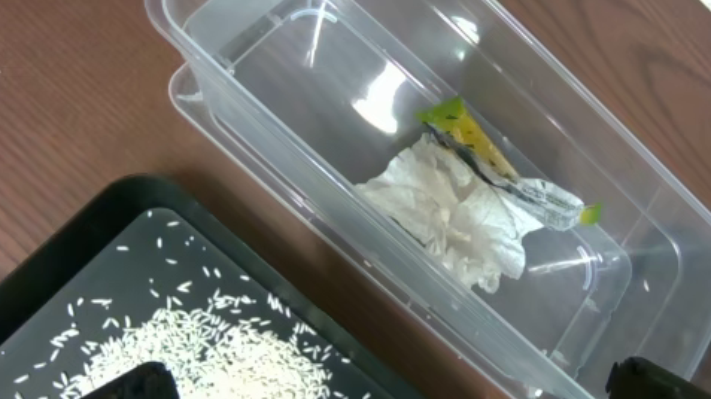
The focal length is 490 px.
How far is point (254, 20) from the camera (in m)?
0.308
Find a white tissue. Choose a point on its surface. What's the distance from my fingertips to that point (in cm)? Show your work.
Where the fingertips would meet: at (384, 386), depth: about 9.5 cm
White tissue: at (456, 213), depth: about 29.6 cm
Forward = object depth - fingertip depth = 29.6 - 9.5 = 20.1 cm
Right of the fingertips: about 4.2 cm
Down from the fingertips: about -3.5 cm
Distance = sqrt(forward^2 + right^2 + down^2) = sqrt(20.1^2 + 4.2^2 + (-3.5)^2) = 20.8 cm
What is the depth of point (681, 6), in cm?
44.3
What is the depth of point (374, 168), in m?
0.331
